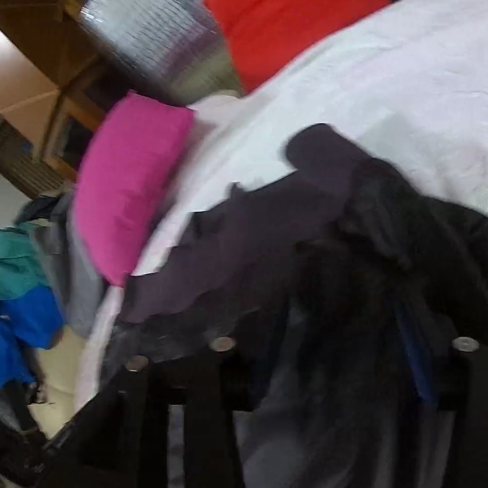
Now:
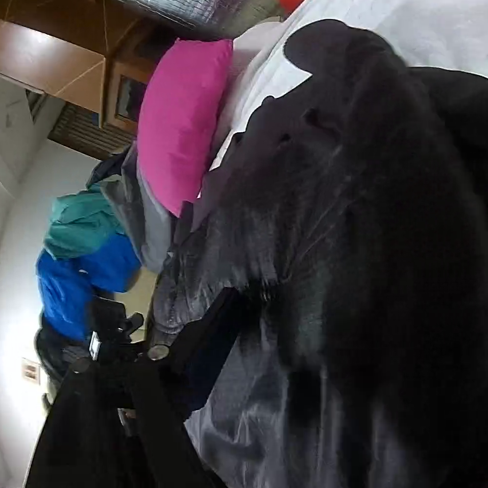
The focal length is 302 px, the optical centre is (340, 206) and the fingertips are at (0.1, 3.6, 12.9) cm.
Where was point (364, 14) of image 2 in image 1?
[343, 119]
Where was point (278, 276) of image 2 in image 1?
[310, 353]
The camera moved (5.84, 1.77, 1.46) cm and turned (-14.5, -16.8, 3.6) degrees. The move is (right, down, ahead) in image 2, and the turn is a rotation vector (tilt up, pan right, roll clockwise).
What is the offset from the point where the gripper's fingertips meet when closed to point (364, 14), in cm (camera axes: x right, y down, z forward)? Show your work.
In image 1: (343, 119)
Lens distortion: significant, but it mostly cancels in the depth
Without the rotation = (343, 119) rotated by (14.5, 16.8, -3.6) degrees = (432, 17)
Parallax in x = 432 − 364 = 68 px
Pixels from centre = 432 − 340 = 92 px
Depth = (focal length × move right − pixels from centre × move ahead) ÷ parallax = (302 × 5.84 − 92 × 1.46) ÷ 68 = (1763.68 − 134.32) ÷ 68 = 1629.36 ÷ 68 = 24.0 cm
Right of the camera ≈ 2.3 cm
Down from the camera ≈ -18.0 cm
Offset = (right, down, depth) − fingertips = (2.3, -18.0, 24.0) − (0.1, 3.6, 12.9) = (2.2, -21.6, 11.1) cm
Would closing now pinch that exact spot? no
